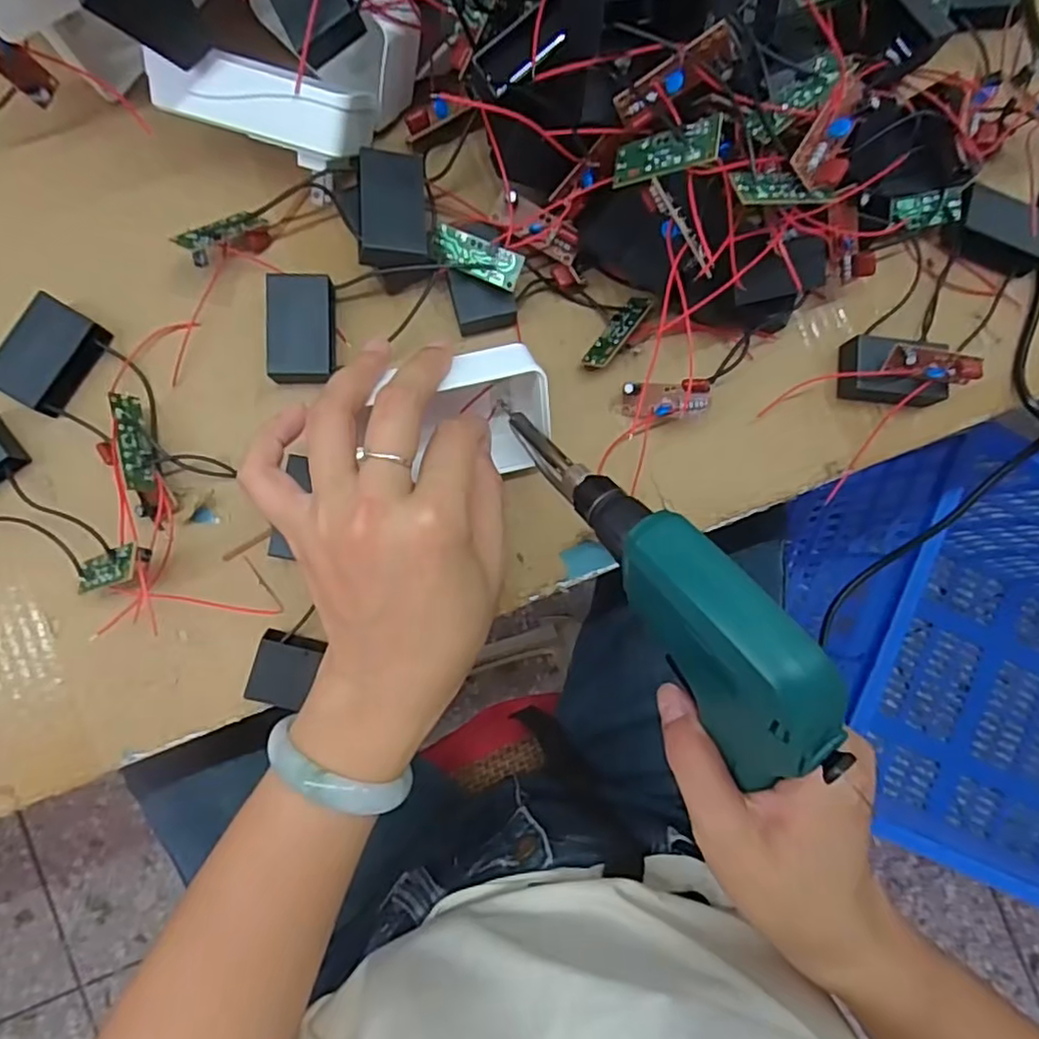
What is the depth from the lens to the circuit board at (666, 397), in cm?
31.5
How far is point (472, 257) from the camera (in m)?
0.30
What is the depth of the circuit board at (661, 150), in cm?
25.0
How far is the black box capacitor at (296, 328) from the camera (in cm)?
31.1
